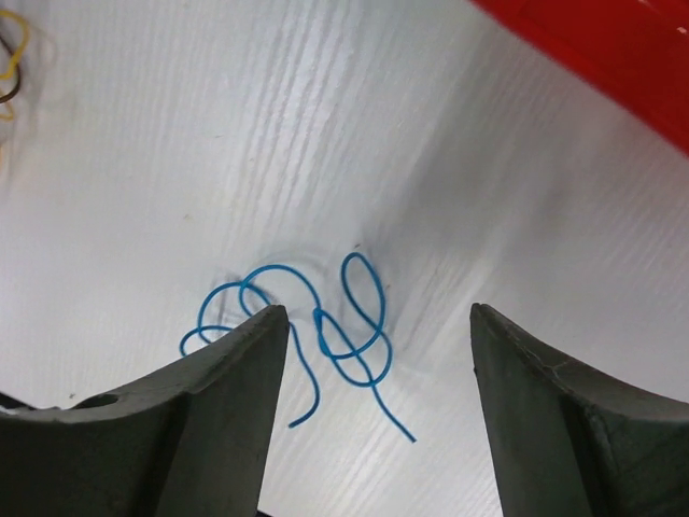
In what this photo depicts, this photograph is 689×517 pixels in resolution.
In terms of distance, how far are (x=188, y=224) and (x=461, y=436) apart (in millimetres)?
149

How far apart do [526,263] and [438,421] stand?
0.09 meters

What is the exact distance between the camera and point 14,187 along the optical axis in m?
0.21

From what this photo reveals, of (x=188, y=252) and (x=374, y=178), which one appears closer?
(x=374, y=178)

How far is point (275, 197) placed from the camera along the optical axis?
0.589ft

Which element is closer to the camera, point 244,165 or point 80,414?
point 80,414

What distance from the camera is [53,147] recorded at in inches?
7.65

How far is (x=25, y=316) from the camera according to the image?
23.8 cm

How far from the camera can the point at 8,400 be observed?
0.27 meters

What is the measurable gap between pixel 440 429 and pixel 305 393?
6.4 cm

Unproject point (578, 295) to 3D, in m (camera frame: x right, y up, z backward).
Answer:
(0.087, -0.014, -0.165)

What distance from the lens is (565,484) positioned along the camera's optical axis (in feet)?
0.23

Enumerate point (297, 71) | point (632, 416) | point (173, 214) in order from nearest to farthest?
point (632, 416) → point (297, 71) → point (173, 214)

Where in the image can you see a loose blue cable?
[319, 313]

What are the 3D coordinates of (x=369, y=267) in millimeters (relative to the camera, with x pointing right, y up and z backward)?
(10, -4, -181)

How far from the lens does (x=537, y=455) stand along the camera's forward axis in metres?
0.08

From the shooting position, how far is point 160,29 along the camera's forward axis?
164 mm

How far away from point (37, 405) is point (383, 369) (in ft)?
0.65
